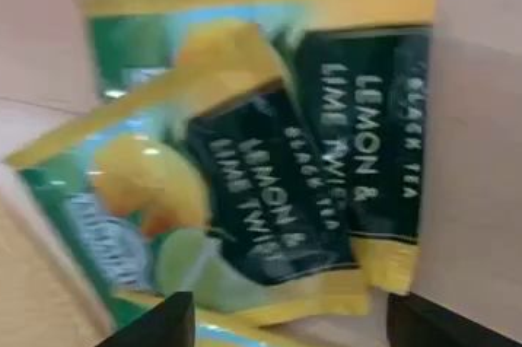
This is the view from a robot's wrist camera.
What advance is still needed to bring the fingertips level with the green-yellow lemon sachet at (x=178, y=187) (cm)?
1.4cm
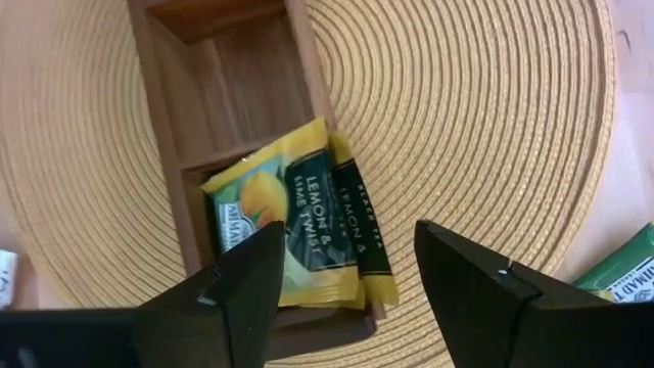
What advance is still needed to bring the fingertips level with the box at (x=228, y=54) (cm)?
11.2cm
